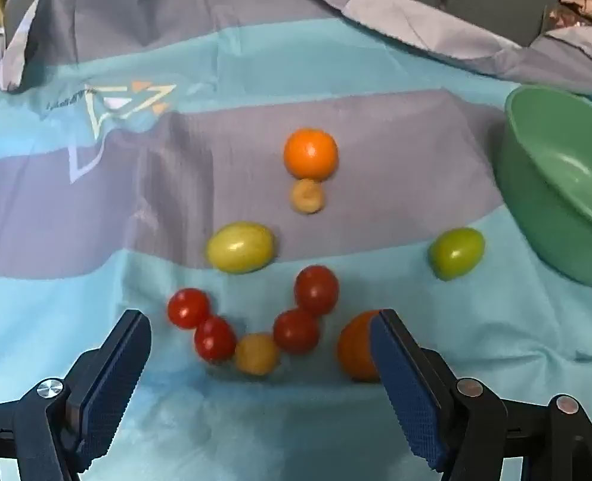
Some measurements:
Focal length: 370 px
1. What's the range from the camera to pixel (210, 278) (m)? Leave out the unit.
0.255
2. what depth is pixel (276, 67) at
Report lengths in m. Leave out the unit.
0.438
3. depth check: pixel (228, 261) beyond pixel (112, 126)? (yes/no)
no
